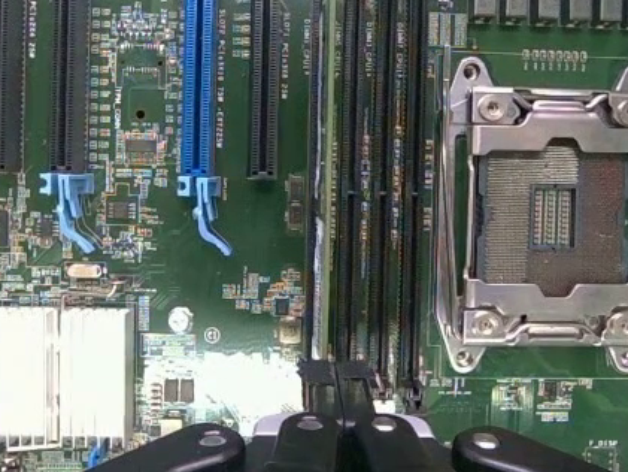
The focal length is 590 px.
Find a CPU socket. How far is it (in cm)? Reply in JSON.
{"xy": [558, 205], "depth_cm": 19.3}
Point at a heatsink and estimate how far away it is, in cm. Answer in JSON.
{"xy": [55, 377], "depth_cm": 18.0}
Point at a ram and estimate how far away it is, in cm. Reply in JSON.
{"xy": [331, 129], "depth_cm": 18.7}
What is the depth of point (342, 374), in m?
0.14
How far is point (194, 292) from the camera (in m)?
0.19
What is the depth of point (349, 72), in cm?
19.1
